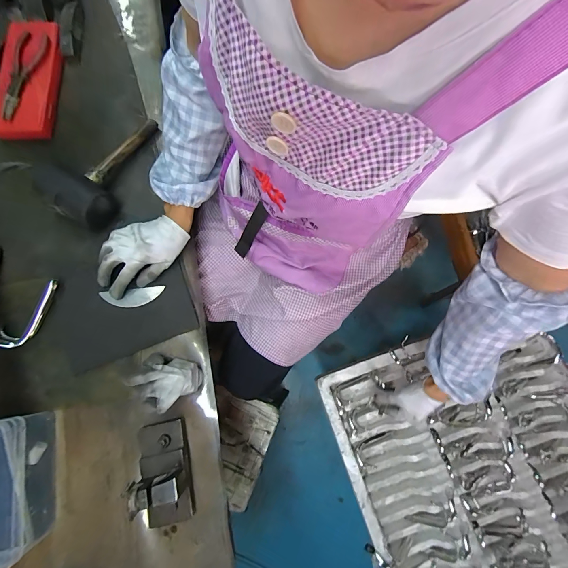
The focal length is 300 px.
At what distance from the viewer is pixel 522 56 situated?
0.155 m

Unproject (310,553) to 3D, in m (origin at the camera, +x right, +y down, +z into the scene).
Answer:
(0.100, 1.012, 1.133)

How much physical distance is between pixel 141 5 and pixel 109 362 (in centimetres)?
77.5

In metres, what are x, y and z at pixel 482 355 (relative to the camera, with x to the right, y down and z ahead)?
(0.282, 0.101, 0.428)

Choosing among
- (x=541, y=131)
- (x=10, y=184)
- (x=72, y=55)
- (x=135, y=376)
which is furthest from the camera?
(x=72, y=55)

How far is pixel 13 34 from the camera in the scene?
24.70 inches

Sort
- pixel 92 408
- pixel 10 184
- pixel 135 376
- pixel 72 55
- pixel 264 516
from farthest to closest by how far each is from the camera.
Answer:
pixel 264 516 > pixel 72 55 > pixel 10 184 > pixel 92 408 > pixel 135 376

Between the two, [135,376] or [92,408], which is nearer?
[135,376]

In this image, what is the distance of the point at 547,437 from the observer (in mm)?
706

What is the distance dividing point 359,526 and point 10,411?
1.216m

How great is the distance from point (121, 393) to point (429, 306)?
3.679 ft

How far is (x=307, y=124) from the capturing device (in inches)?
8.77

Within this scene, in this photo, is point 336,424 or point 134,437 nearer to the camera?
point 134,437

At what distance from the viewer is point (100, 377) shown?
484 millimetres

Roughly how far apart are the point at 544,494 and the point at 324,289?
0.690m

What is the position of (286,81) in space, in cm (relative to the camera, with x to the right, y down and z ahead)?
(0.2, -13.7, 20.4)

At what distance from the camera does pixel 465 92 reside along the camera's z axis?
0.577 ft

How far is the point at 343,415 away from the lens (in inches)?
27.88

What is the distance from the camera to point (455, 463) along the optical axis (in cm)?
67.7

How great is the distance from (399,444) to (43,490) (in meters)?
0.682

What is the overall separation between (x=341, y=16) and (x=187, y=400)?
0.489 metres

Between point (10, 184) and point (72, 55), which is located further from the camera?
point (72, 55)

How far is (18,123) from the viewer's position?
57.2 cm
